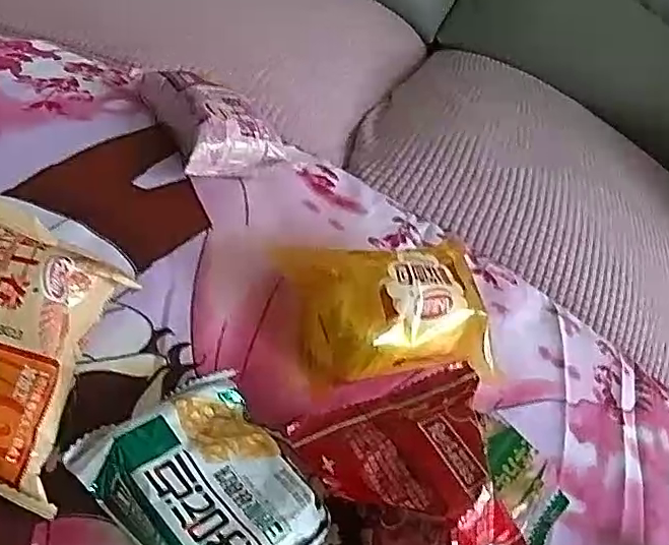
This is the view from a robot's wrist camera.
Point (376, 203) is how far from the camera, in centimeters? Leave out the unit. 38
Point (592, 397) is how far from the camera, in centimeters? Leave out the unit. 34
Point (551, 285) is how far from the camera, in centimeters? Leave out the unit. 43
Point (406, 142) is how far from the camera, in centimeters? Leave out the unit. 51
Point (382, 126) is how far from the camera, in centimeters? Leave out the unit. 55
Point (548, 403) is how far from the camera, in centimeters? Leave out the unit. 31
